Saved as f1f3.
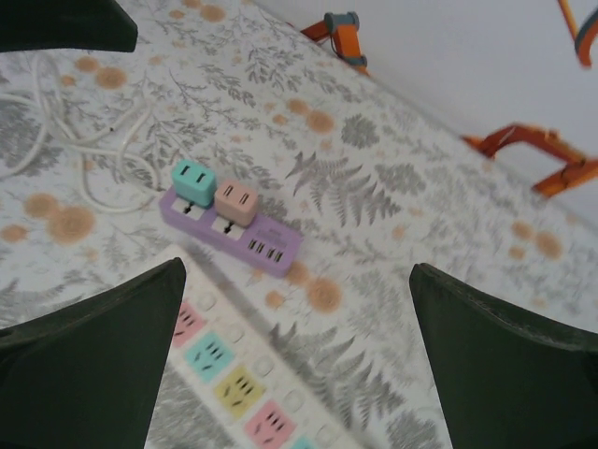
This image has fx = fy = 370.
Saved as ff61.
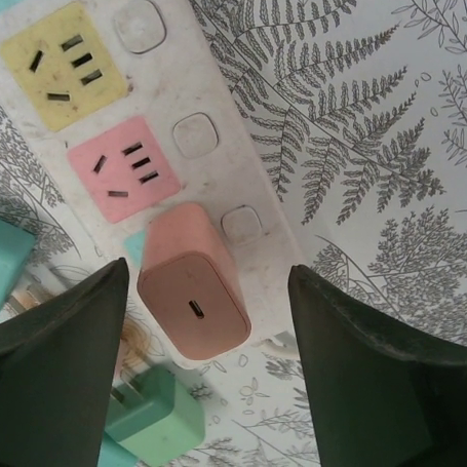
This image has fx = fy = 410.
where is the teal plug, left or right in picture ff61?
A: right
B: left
B: left

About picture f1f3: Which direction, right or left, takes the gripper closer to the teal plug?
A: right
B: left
B: left

